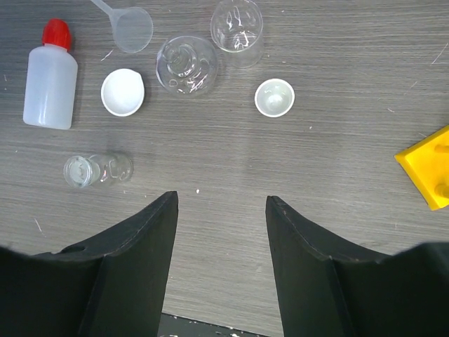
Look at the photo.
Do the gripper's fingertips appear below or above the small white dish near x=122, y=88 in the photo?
below

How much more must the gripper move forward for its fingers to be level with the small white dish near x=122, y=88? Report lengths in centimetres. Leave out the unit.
24.8

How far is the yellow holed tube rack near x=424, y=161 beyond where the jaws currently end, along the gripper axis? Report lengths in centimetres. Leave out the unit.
12.6

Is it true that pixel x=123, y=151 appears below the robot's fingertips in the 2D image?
no

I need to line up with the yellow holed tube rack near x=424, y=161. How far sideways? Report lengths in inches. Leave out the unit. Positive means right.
+9.1

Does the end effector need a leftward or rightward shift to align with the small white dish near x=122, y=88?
left

